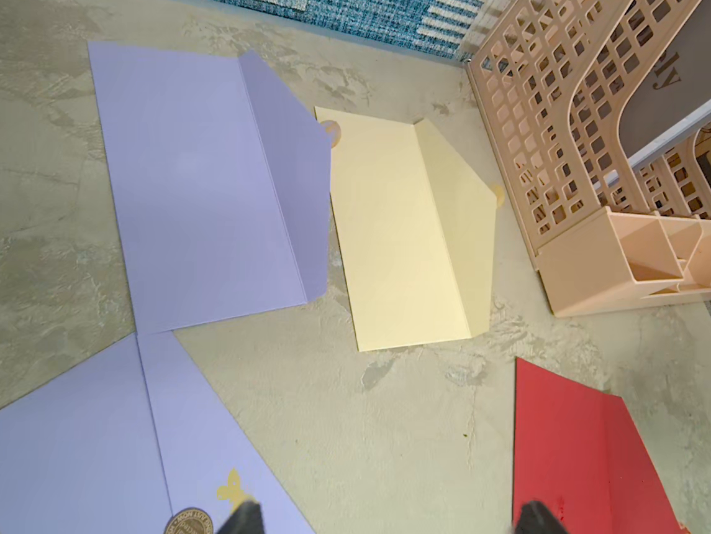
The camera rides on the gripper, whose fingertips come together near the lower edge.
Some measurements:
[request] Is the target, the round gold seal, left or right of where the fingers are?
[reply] left
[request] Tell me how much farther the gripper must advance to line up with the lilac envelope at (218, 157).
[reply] 26.6 centimeters
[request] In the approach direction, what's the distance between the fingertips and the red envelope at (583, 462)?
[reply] 20.2 centimeters
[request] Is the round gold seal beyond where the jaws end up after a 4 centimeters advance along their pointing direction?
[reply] yes
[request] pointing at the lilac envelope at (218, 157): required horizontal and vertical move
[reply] 13.6 centimeters to the left / 2.5 centimeters up
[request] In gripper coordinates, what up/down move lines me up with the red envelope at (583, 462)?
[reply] 21.2 centimeters down
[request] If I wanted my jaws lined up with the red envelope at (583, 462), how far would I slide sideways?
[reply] 16.7 centimeters to the right
